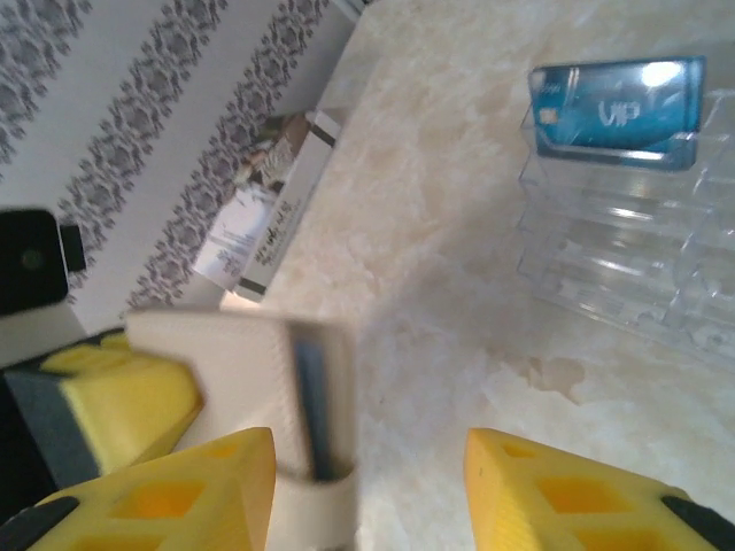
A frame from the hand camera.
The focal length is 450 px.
### The tan card holder at x=238, y=355 stays put; if you carried the thin blue plastic credit card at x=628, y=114 there, would you move it right or left across the image?
left

### The thin blue plastic credit card won't move. To reach it, does the tan card holder at x=238, y=355 go up or down in the image?
up

### relative to the camera, is the thin blue plastic credit card farther or closer than the tan card holder at x=238, y=355?
farther

